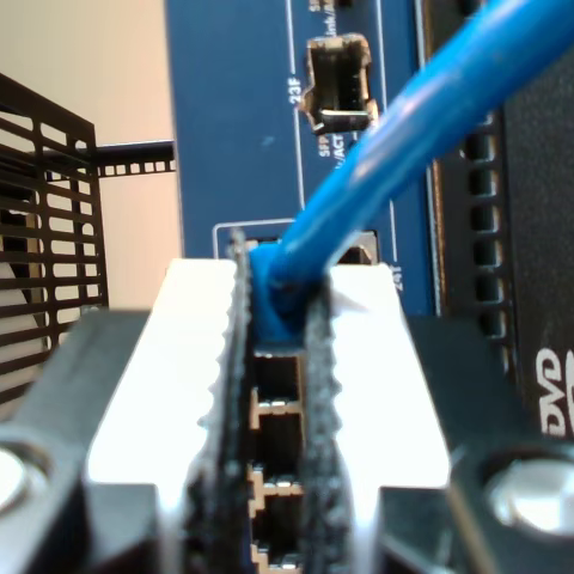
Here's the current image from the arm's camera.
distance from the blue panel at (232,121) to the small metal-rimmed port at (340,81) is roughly 2.1 centimeters
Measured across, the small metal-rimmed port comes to 1.2 centimeters.
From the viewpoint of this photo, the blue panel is 13.4 centimeters away.
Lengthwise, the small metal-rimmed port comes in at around 1.7 centimeters.
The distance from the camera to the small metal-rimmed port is 13.5 centimeters.
